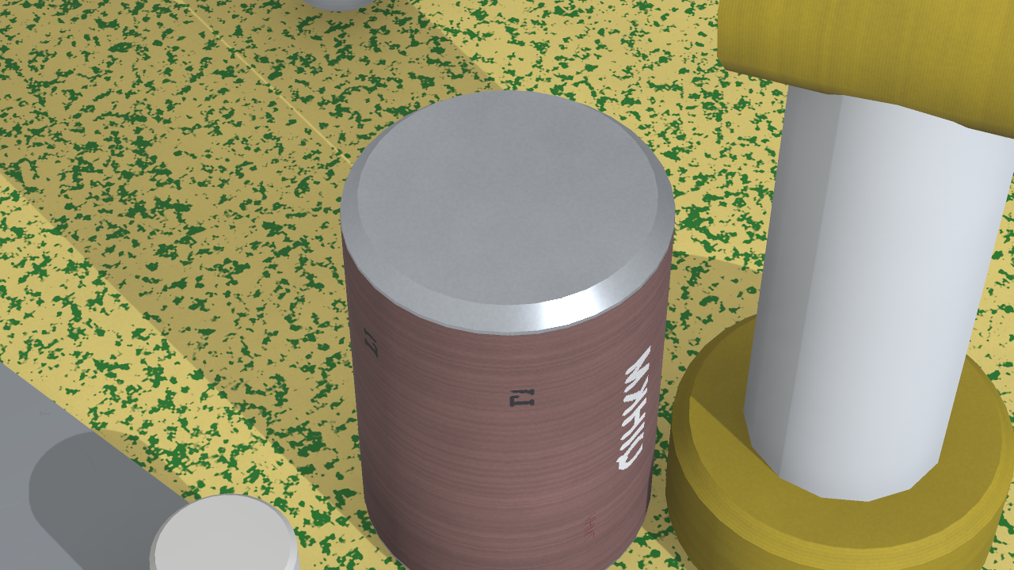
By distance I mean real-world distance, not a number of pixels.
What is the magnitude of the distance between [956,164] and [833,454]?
0.313 feet

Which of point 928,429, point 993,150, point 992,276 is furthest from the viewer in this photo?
point 992,276

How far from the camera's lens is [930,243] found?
421 millimetres

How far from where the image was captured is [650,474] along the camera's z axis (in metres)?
0.512

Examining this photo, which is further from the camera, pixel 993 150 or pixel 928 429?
pixel 928 429

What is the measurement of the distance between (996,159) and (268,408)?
0.728ft

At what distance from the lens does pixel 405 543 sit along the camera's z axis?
0.503 metres

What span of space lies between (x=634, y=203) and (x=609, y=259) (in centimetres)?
1.7

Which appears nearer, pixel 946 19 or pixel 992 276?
pixel 946 19

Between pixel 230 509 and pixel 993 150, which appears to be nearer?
pixel 993 150

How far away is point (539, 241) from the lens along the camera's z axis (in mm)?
441

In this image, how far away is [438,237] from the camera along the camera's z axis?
44.2 cm

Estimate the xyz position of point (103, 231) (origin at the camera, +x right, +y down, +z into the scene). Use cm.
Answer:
(-11.7, -1.5, 59.4)

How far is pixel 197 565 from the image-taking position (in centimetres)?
47.5

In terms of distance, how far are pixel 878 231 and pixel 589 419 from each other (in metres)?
0.081

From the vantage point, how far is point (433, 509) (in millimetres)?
484

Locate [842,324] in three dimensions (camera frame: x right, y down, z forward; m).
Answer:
(0.072, 0.008, 0.443)

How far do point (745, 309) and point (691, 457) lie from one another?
0.285 ft

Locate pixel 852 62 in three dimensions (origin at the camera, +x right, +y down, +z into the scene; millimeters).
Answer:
(64, -41, 382)

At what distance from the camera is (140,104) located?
2.066 ft

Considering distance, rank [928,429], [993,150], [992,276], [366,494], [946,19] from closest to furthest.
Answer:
[946,19]
[993,150]
[928,429]
[366,494]
[992,276]

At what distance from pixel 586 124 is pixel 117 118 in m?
0.211

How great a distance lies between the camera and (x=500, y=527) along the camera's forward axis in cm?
48.2
